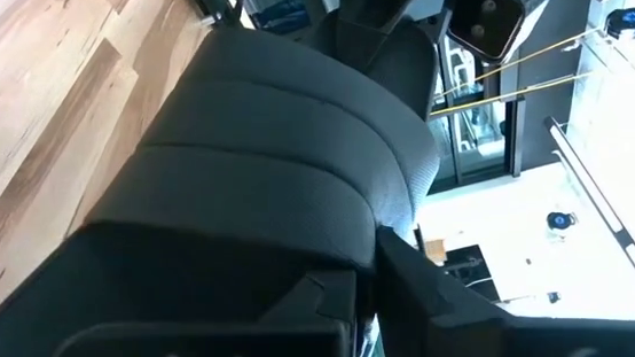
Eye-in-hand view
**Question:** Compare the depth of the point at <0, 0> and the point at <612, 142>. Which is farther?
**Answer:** point at <612, 142>

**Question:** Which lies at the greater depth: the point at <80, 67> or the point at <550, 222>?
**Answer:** point at <550, 222>

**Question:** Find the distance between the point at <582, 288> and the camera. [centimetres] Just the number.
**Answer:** 336.5

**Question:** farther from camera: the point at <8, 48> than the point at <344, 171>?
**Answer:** Yes.

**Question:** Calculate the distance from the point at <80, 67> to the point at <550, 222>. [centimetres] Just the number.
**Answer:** 440.6

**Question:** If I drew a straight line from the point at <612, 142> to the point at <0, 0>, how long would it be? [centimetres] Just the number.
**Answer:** 441.3

